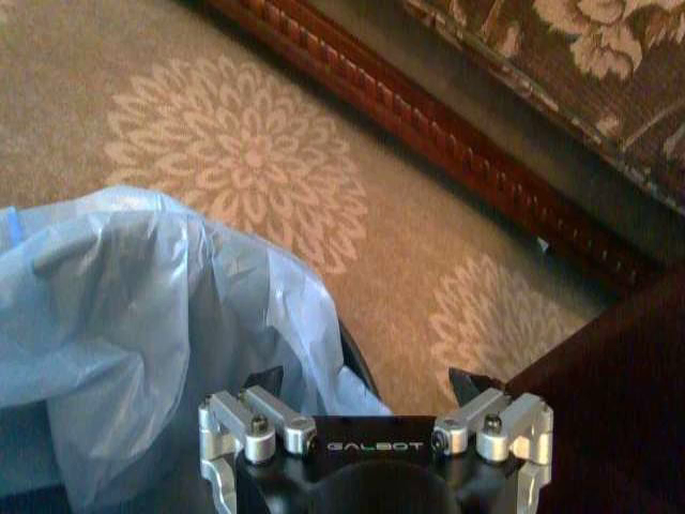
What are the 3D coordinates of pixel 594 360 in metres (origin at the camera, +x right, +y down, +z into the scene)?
(0.284, 0.083, 0.394)

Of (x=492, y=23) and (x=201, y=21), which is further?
(x=201, y=21)

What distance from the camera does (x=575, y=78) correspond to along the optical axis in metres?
0.503

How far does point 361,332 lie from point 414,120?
334 millimetres

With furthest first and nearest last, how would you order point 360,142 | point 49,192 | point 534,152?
point 360,142
point 534,152
point 49,192

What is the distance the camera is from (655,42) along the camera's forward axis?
472 mm

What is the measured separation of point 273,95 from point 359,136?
19.7 cm

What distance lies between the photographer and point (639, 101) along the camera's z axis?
0.504 m

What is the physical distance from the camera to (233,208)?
1.832 ft

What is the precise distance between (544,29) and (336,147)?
398mm

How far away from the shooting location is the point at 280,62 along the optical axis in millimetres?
795

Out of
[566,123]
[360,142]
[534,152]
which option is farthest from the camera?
[360,142]

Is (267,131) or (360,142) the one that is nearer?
(267,131)

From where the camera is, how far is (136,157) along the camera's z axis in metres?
0.525

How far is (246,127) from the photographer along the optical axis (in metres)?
0.655

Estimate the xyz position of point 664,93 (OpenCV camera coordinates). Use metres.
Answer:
(0.457, -0.183, 0.497)

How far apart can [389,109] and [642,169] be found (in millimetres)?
424

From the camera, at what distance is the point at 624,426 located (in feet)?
1.155

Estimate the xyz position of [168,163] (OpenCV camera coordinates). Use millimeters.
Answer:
(-280, -119, 546)

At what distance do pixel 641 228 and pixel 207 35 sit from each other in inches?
37.48

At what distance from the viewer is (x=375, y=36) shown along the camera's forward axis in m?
0.623

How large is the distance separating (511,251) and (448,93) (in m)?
0.352
